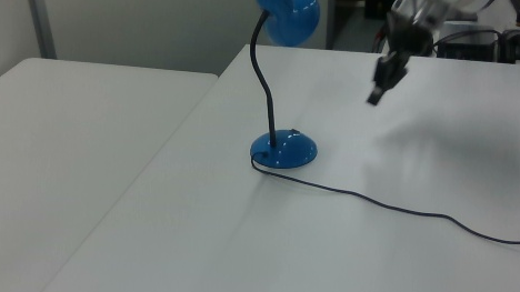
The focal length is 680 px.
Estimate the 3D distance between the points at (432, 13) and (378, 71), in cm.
14.4
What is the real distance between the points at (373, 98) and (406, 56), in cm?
10.3
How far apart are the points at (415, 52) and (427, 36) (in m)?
0.038
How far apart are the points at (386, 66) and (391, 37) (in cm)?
6.8
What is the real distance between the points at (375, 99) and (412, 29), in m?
0.153
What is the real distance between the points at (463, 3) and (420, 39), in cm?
11.6
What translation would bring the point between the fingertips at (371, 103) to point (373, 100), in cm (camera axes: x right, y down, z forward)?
0.0, -0.3, -1.8
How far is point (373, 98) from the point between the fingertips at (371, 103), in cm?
2.1
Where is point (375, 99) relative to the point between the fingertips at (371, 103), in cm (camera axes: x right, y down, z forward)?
0.2, -0.5, -2.0
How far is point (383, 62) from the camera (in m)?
1.327
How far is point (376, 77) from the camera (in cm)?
136.4
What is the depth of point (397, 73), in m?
1.370
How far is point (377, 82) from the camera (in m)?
1.370
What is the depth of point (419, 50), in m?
1.334
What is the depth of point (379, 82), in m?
1.365
